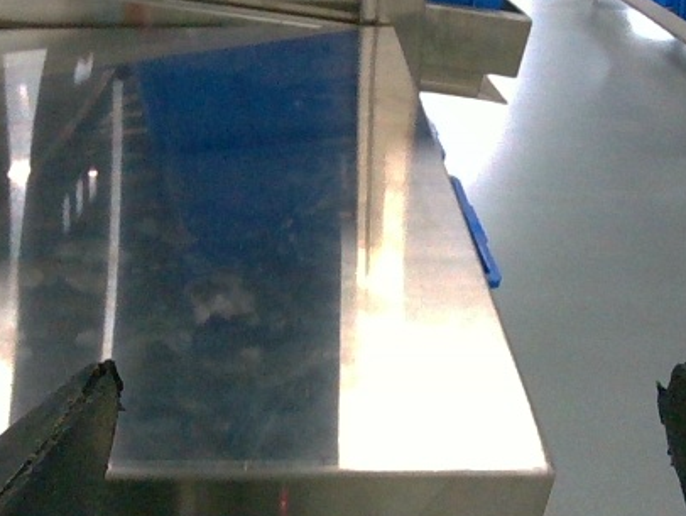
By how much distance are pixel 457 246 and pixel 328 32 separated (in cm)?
39.9

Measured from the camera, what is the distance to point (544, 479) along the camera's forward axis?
0.754 ft

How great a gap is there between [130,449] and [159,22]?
1.891ft

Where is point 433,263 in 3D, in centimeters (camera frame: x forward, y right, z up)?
(31.9, 4.2, -0.2)

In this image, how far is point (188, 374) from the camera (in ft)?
0.843

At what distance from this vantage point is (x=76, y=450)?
0.088 m

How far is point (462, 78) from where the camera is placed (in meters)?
0.809

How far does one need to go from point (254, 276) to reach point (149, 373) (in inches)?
2.90

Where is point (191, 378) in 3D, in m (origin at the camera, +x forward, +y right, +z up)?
(0.255, -0.057, -0.045)

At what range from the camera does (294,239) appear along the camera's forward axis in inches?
13.42

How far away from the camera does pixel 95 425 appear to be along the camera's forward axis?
9.4cm

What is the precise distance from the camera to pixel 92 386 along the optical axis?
0.307ft

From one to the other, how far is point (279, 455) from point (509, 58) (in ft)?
2.178

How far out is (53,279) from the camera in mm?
313

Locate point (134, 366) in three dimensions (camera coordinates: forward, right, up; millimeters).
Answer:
(261, -81, -42)

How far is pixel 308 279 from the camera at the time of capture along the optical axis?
31.1cm
